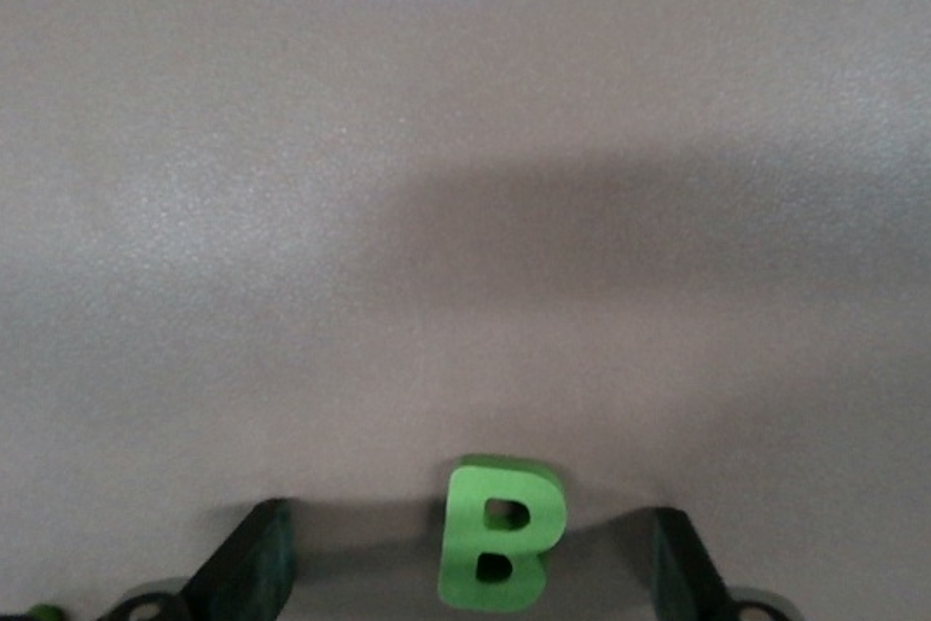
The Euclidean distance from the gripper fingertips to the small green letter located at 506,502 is 2.8 centimetres.
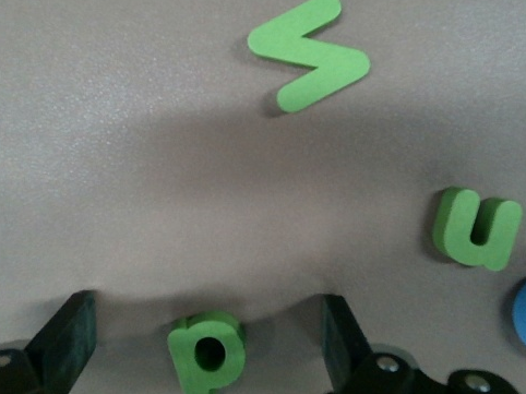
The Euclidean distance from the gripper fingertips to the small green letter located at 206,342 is 1.7 centimetres.
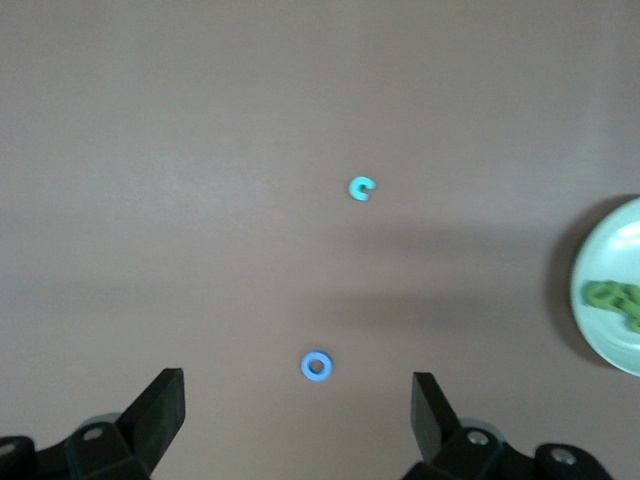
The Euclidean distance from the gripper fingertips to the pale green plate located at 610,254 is 41.5 centimetres.
